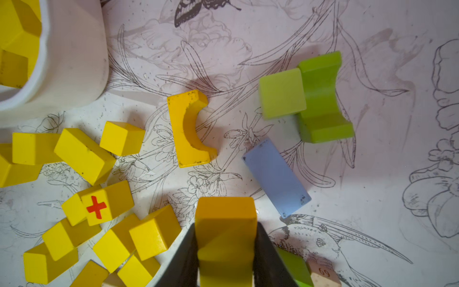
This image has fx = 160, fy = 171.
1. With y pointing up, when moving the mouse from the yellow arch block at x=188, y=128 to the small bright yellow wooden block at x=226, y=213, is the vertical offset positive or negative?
Negative.
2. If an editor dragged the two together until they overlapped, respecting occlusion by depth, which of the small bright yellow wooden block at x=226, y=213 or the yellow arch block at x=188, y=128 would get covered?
The yellow arch block.
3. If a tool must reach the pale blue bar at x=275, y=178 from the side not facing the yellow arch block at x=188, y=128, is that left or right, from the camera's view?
Right.
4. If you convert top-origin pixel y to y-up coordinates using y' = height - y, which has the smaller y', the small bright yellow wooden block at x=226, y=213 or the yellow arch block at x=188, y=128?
The small bright yellow wooden block.
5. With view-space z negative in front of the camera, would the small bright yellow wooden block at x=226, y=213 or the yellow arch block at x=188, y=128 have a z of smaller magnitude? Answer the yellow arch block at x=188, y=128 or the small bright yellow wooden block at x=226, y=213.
The small bright yellow wooden block.
